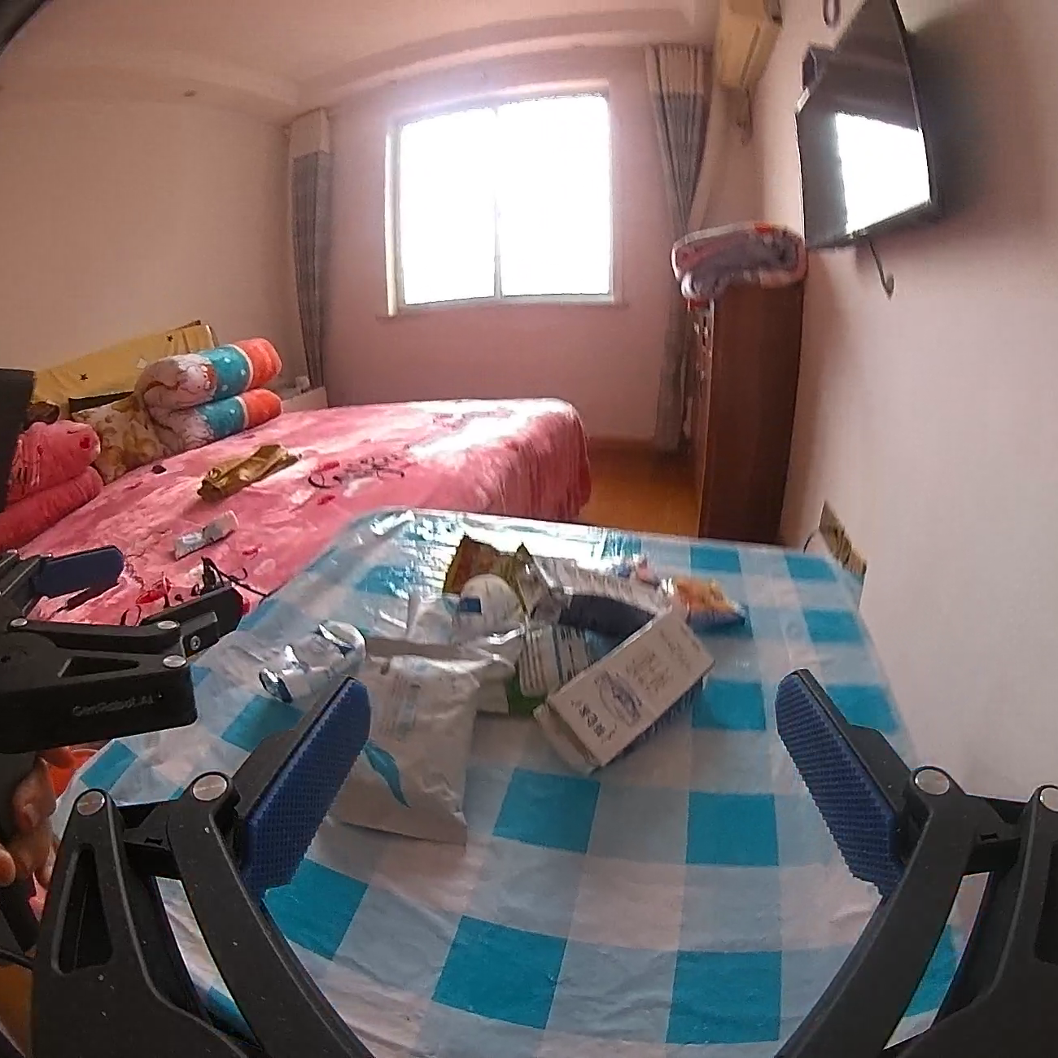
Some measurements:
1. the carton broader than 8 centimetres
No.
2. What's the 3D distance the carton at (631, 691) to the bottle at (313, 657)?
I'd say 25.0 centimetres.
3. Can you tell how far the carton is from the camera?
It's about 31.7 centimetres away.
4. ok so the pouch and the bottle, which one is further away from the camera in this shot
The bottle is deeper.
